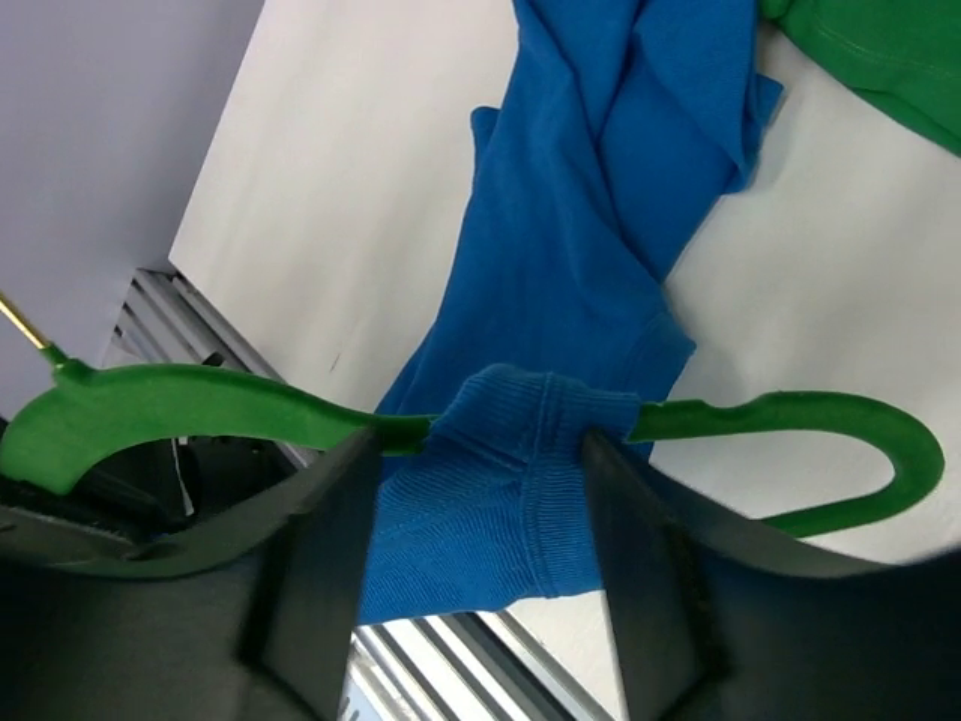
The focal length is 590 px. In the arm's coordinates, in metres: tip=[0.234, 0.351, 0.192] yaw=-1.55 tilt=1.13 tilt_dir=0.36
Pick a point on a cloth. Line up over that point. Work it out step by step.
Cloth: at (892, 51)
Spot straight below the gripper: (479, 443)
Gap right in the picture ≈ 0.101 m
Gap up in the picture ≈ 0.158 m
Picture right, in the arm's axes = (cos(yaw), sin(yaw)) = (cos(-1.55), sin(-1.55)) = (0.021, -1.000)
Picture up, in the arm's axes = (-sin(yaw), cos(yaw)) = (1.000, 0.021)
Move = gap right × picture right + gap up × picture up = 0.101 × (0.021, -1.000) + 0.158 × (1.000, 0.021) = (0.160, -0.098) m
New position = tip + move = (0.234, 0.351) + (0.160, -0.098) = (0.394, 0.253) m
Distance to move = √(0.160² + (-0.098)²) = 0.188 m
Lined up already (within 0.02 m)? 0.188 ≥ 0.02, so no
